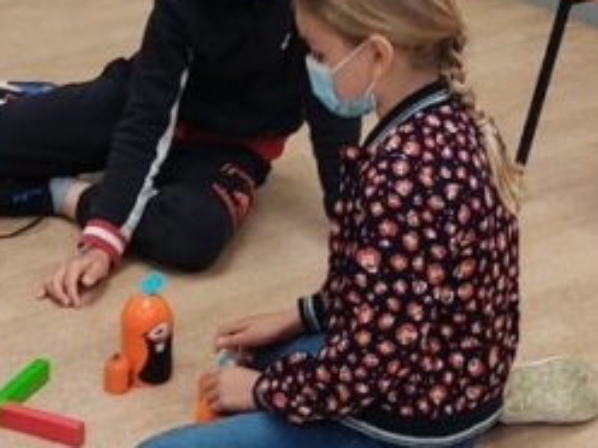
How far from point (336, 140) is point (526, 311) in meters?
0.38

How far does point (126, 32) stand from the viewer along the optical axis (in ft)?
12.9

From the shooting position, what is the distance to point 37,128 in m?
3.03

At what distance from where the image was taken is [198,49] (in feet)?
9.19

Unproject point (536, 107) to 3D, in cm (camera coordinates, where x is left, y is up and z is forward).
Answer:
(-40, 20, 324)

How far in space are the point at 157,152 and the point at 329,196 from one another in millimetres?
266

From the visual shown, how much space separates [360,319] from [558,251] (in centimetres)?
102

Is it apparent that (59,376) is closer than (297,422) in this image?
No

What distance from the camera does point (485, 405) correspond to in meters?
2.17

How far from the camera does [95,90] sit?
302 cm

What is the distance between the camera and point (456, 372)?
210 cm

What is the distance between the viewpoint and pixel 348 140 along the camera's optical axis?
2.85 meters

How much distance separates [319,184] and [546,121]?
21.5 inches

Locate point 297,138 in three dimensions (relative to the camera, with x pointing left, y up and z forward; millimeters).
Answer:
(3, 155, 3390)

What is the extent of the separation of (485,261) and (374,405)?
0.21 m

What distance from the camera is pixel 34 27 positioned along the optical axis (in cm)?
394

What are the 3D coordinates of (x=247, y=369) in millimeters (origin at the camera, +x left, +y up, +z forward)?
(65, -182, 2338)

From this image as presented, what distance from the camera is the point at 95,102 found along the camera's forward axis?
3011mm

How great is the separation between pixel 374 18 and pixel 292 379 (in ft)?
1.37

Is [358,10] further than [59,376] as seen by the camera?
No
